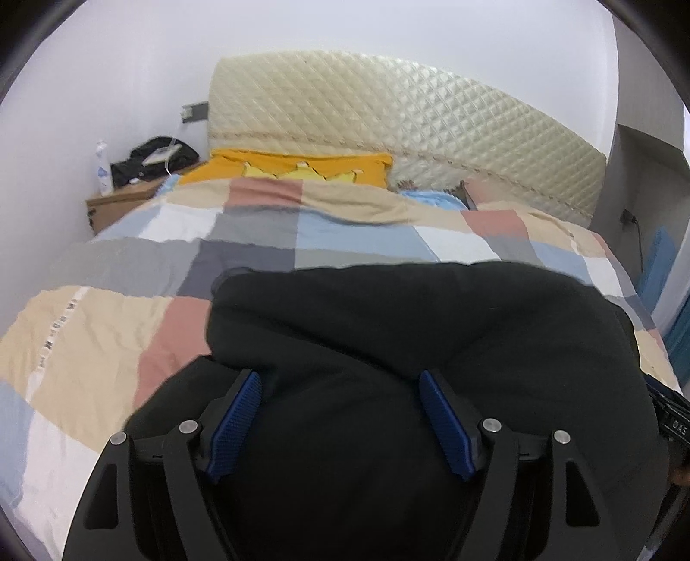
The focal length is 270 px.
Of the light blue pillow at 436,200 and the spot at 141,284, the more remote from the camera is the light blue pillow at 436,200.
Of the large black padded garment at 410,328 and the cream quilted headboard at 410,108, the more remote from the camera is the cream quilted headboard.
Of the spot at 424,260 and the spot at 385,177, the more remote from the camera is the spot at 385,177.
Of the yellow pillow at 302,166 and the spot at 272,221, the more remote from the camera is the yellow pillow at 302,166.
